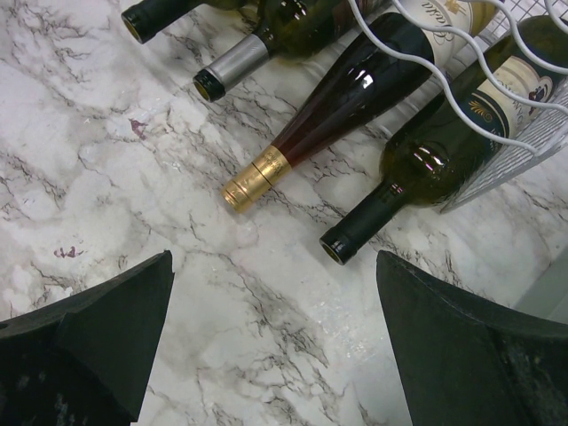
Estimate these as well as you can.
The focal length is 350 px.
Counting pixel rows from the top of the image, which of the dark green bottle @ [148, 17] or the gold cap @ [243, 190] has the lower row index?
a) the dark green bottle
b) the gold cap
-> a
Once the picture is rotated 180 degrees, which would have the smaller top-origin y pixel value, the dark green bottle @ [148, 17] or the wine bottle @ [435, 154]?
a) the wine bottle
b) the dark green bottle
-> a
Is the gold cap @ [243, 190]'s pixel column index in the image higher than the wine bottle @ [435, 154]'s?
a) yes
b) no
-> b
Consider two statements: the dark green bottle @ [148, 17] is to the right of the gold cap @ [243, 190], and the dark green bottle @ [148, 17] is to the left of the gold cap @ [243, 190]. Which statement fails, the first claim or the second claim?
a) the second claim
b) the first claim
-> b
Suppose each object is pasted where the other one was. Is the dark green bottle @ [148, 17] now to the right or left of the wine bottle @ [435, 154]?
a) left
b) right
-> b
